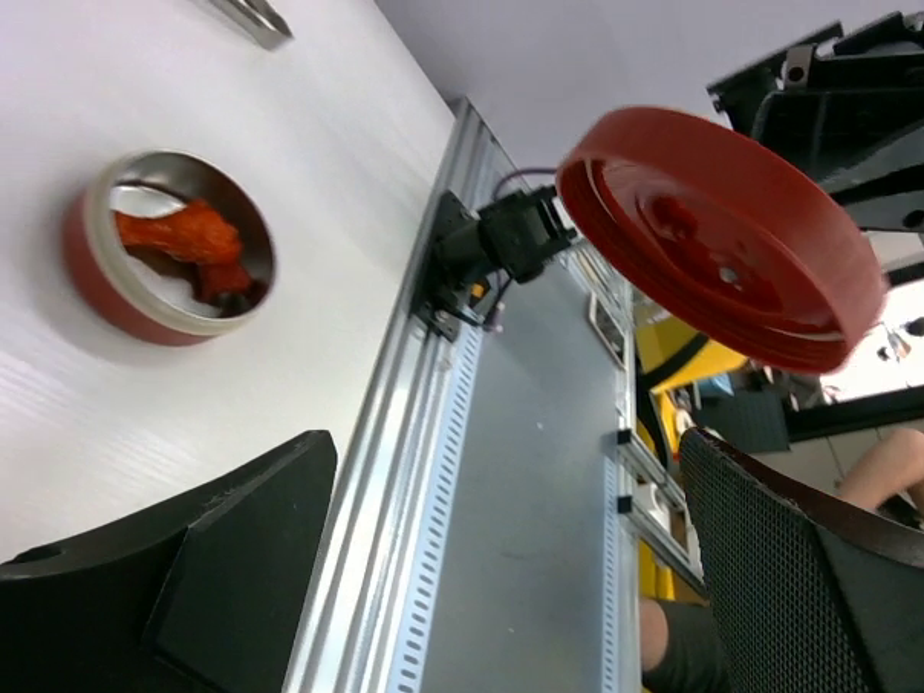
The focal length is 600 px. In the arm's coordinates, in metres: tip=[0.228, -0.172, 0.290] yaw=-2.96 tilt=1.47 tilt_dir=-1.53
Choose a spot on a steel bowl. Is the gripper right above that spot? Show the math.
Steel bowl: pixel (147, 184)
Spot straight below the gripper: (42, 571)
Offset right in the picture ≈ -0.029 m (as if seen from straight overhead; perspective puts the point's pixel right of the landing spot)
Offset up in the picture ≈ 0.232 m
Picture right, in the arm's axes = (cos(yaw), sin(yaw)) = (cos(-2.96), sin(-2.96)) = (-0.984, -0.181)
Picture up, in the arm's axes = (-sin(yaw), cos(yaw)) = (0.181, -0.984)
Move = offset right · picture right + offset up · picture up = -0.029 · (-0.984, -0.181) + 0.232 · (0.181, -0.984) = (0.071, -0.223) m
New position = tip + move = (0.228, -0.172) + (0.071, -0.223) = (0.299, -0.395) m
Distance to move = √(0.071² + (-0.223)²) = 0.234 m
Lined up (within 0.02 m)? 0.234 ≥ 0.02, so no
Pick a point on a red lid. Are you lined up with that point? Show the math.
Red lid: pixel (715, 228)
Spot straight below the gripper: (42, 571)
Offset right in the picture ≈ 0.041 m
Offset up in the picture ≈ 0.075 m
Picture right, in the arm's axes = (cos(yaw), sin(yaw)) = (cos(-2.96), sin(-2.96)) = (-0.984, -0.181)
Picture up, in the arm's axes = (-sin(yaw), cos(yaw)) = (0.181, -0.984)
Move = offset right · picture right + offset up · picture up = 0.041 · (-0.984, -0.181) + 0.075 · (0.181, -0.984) = (-0.027, -0.081) m
New position = tip + move = (0.228, -0.172) + (-0.027, -0.081) = (0.201, -0.253) m
Distance to move = √((-0.027)² + (-0.081)²) = 0.085 m
Lined up (within 0.02 m)? 0.085 ≥ 0.02, so no
